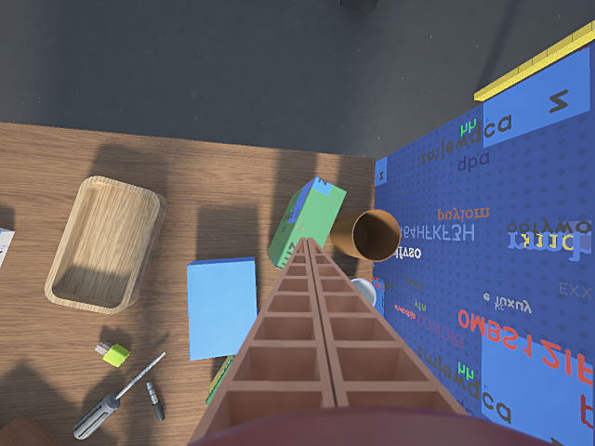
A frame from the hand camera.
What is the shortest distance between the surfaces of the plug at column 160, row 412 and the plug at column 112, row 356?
around 0.040 m
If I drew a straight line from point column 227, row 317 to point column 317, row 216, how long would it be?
around 0.179 m
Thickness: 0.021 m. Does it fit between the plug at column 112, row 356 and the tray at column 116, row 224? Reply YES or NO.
YES
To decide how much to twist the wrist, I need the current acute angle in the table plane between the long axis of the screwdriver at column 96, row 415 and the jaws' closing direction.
around 44 degrees
